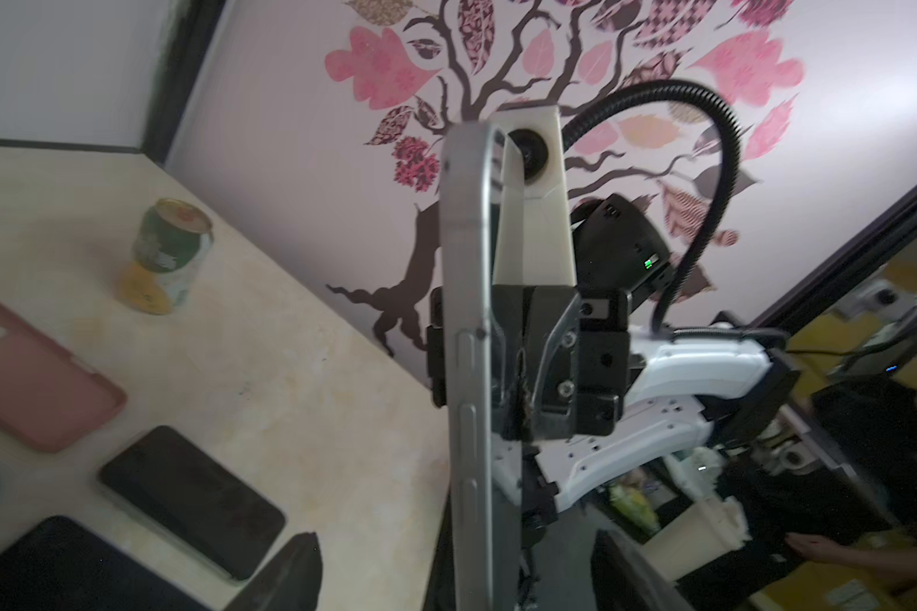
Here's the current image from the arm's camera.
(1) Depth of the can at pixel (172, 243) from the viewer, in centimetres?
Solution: 41.1 centimetres, roughly.
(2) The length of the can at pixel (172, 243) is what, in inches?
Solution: Approximately 4.9 inches.
